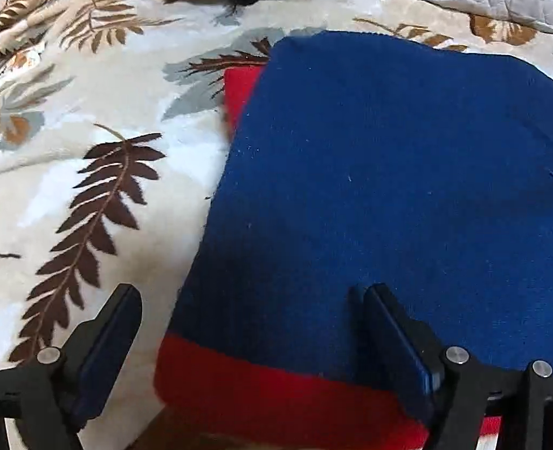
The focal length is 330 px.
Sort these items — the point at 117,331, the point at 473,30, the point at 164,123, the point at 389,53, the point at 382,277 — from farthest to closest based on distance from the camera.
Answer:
the point at 473,30 → the point at 164,123 → the point at 389,53 → the point at 382,277 → the point at 117,331

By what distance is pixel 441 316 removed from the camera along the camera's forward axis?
0.122 m

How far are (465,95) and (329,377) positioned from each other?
7.36 inches

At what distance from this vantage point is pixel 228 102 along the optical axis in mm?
179

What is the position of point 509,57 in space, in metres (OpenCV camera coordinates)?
(0.212, -0.141, 0.212)

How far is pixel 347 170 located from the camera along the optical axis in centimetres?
15.2

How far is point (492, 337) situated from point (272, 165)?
0.126 m

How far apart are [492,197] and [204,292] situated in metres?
0.145

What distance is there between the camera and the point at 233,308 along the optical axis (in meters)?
0.119

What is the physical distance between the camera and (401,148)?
0.519 feet

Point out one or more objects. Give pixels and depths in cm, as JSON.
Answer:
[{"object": "leaf-patterned blanket", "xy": [46, 174], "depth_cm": 19.9}, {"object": "red hem", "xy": [287, 401], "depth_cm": 10.6}]

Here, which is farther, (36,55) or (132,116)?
(36,55)

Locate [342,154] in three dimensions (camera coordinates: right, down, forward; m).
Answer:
(0.032, -0.033, 0.155)

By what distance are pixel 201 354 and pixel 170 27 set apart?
13.27 inches

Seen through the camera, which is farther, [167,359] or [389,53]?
[389,53]

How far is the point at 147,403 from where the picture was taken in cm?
12.7

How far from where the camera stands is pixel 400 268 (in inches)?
5.19

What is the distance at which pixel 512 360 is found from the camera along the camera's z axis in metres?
0.108
